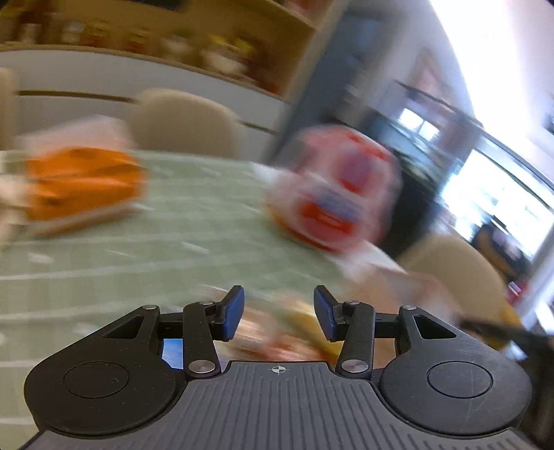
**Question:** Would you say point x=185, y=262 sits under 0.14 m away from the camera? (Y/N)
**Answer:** N

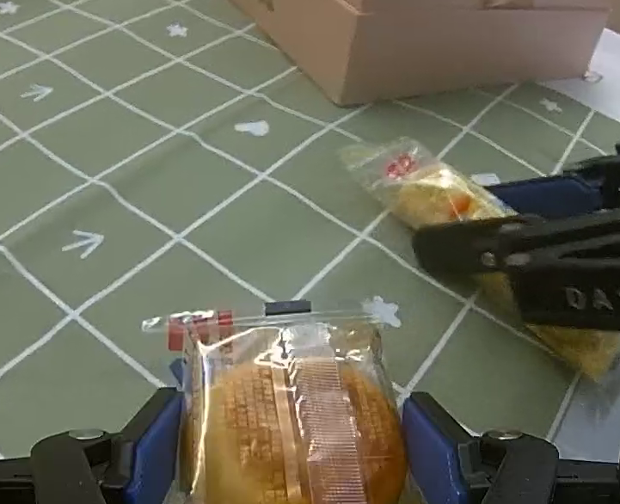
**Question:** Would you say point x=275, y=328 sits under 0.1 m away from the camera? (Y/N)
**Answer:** N

